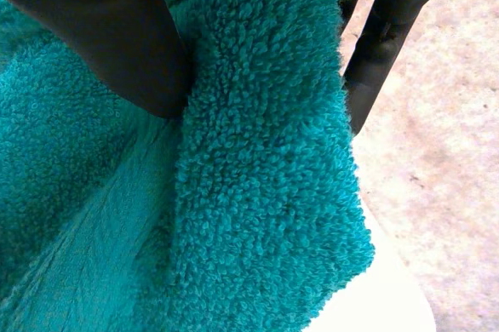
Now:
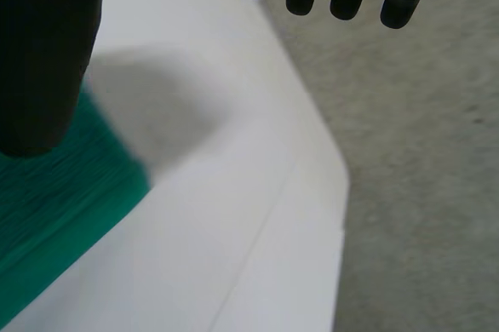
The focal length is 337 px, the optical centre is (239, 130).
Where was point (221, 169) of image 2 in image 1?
out of view
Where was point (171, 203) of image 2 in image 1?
out of view
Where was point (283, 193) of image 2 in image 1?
out of view
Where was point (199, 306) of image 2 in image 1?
out of view
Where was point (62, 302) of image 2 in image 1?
out of view
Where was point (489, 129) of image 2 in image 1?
out of view
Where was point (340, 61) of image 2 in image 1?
[414, 214]
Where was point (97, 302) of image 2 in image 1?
out of view
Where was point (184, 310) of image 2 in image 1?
out of view
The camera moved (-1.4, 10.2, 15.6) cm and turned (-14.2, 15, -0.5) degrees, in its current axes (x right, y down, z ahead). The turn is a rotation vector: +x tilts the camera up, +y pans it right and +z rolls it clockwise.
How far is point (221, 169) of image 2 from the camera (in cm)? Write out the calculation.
Match in image 1: out of view, so can't triangulate
Depth ≈ 26.6 cm
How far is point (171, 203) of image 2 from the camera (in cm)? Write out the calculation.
Match in image 1: out of view, so can't triangulate
Depth ≈ 21.0 cm
